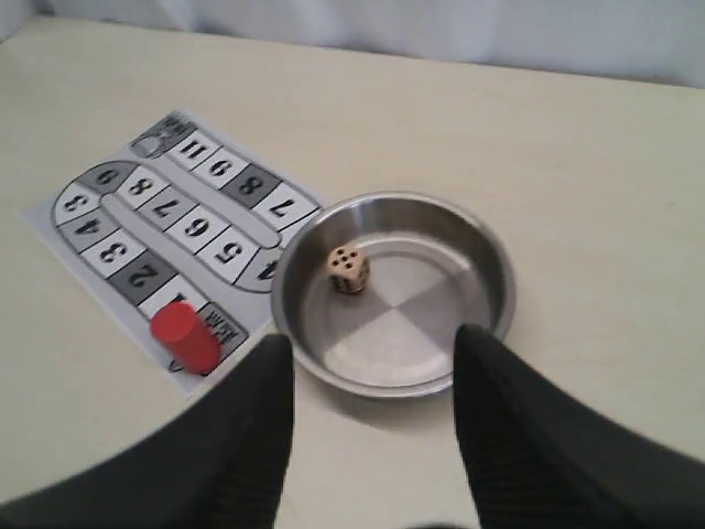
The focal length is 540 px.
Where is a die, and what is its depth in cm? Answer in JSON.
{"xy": [348, 263], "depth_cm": 43.2}
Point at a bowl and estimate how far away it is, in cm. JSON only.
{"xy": [378, 342], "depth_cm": 42.0}
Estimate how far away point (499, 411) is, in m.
0.087
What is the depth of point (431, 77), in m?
0.618
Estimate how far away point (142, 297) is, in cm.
47.8
